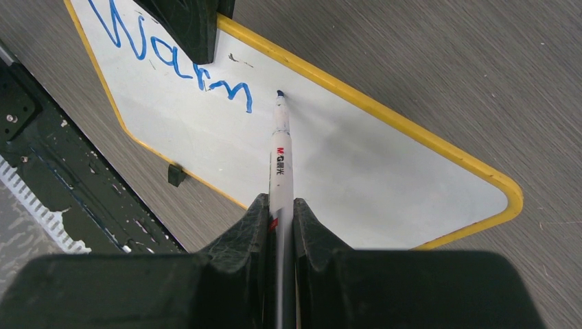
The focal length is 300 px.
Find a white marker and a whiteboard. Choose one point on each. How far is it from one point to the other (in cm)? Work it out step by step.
White marker: at (281, 161), depth ≈ 12.9 cm
Whiteboard: at (401, 193), depth ≈ 18.3 cm
Gap across the image ≈ 7.5 cm
Depth gap = 18.3 - 12.9 = 5.4 cm
Straight-line distance = sqrt(gap across the image^2 + depth gap^2) = sqrt(7.5^2 + 5.4^2) = 9.2 cm
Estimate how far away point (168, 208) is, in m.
0.36
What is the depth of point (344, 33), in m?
0.32
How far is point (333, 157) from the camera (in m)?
0.19
